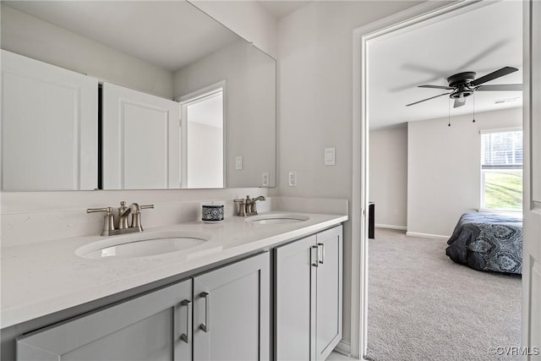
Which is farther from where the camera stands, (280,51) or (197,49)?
(280,51)

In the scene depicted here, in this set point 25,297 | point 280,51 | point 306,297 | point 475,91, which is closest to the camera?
point 25,297

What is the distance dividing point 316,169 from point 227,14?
117 cm

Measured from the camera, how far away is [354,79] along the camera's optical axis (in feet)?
5.20

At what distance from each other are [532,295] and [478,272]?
2739 mm

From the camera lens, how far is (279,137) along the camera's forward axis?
6.48 feet

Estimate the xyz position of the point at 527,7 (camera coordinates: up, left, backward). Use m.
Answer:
(0.62, -0.92, -0.90)

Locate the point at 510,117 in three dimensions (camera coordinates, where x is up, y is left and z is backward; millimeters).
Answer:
(1062, -4068, -4285)

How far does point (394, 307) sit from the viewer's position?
2.15m

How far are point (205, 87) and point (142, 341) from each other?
1.31m

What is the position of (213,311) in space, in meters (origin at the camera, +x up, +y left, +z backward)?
(-0.41, 0.18, -0.79)

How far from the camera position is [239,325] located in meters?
0.89

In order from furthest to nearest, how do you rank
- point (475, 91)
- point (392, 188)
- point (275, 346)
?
1. point (392, 188)
2. point (475, 91)
3. point (275, 346)

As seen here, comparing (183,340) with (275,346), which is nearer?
(183,340)

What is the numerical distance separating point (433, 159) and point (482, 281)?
2858 mm

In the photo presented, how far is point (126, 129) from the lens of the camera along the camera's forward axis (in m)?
1.14

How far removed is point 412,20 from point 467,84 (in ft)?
6.74

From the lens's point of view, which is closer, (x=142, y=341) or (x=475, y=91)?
(x=142, y=341)

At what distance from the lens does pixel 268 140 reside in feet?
6.41

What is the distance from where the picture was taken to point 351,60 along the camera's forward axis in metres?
1.61

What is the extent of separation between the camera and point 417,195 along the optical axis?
520 cm

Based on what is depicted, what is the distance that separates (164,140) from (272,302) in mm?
934

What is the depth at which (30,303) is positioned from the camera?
0.44 metres
